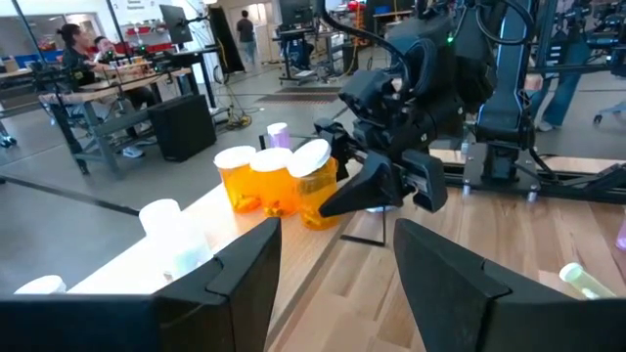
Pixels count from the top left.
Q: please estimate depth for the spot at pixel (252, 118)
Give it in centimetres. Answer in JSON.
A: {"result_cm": 427.3}
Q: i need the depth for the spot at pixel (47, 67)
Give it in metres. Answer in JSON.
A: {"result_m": 3.009}
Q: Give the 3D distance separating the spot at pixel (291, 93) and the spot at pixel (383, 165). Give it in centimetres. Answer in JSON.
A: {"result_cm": 530.3}
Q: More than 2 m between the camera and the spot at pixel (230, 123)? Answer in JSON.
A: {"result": true}
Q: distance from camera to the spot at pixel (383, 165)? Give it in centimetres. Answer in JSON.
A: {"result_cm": 28.6}
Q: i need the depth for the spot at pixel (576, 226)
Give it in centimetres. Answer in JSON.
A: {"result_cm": 48.3}
